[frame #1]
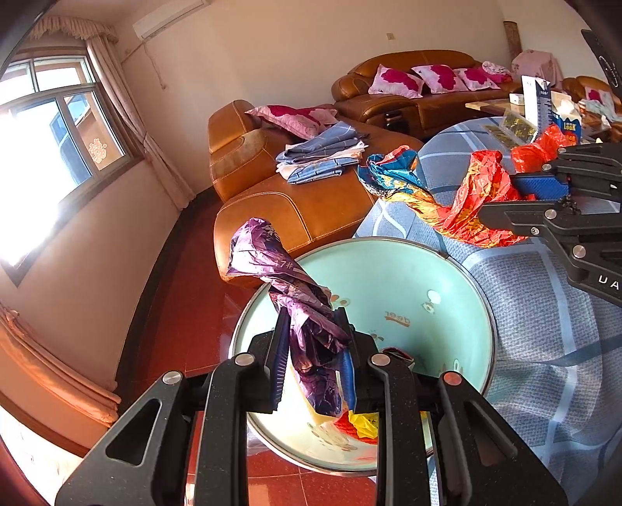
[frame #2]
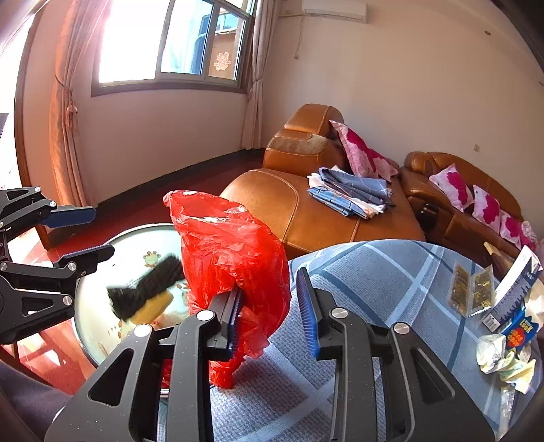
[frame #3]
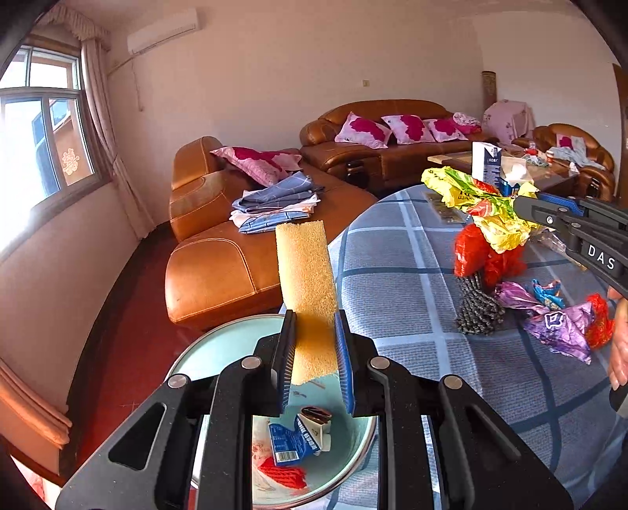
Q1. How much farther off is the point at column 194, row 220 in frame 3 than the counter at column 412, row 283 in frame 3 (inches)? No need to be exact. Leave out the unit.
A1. 32

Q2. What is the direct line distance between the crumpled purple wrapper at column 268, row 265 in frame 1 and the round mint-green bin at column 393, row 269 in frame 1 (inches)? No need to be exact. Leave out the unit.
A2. 6

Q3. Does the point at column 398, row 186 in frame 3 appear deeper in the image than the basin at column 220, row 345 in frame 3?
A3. yes

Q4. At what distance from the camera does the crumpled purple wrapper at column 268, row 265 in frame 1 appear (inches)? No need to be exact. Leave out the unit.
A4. 6

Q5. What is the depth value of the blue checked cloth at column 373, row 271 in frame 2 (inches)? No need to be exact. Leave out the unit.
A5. 9

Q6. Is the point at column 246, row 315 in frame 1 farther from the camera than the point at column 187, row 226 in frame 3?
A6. no

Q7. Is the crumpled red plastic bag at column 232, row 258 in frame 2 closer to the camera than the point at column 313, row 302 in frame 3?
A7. yes

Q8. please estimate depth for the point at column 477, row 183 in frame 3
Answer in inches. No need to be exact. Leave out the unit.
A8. 6

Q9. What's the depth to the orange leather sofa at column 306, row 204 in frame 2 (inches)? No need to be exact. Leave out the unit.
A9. 35

